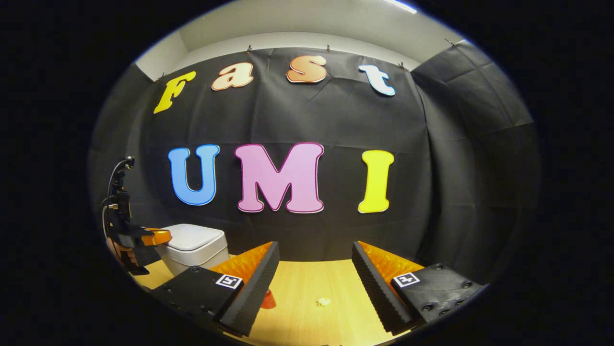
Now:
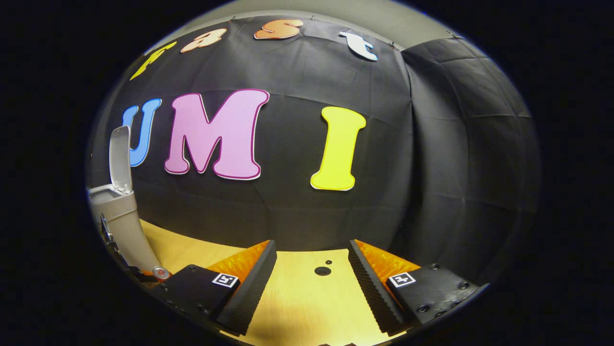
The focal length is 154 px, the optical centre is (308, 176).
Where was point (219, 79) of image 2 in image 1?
[275, 130]
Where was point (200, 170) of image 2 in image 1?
[275, 208]
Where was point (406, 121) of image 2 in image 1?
[423, 147]
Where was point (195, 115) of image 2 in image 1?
[263, 165]
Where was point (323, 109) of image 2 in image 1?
[363, 154]
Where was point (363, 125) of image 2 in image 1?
[392, 160]
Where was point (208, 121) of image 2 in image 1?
[277, 170]
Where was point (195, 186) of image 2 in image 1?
[268, 220]
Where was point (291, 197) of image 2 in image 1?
[345, 221]
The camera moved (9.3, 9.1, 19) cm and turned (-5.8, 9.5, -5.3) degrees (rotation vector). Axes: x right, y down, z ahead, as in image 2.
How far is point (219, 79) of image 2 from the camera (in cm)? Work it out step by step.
In image 1: (275, 130)
Lens distortion: too large to triangulate
Depth ≈ 35.2 cm
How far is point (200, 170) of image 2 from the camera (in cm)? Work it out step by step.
In image 1: (275, 208)
Lens distortion: too large to triangulate
Depth ≈ 40.3 cm
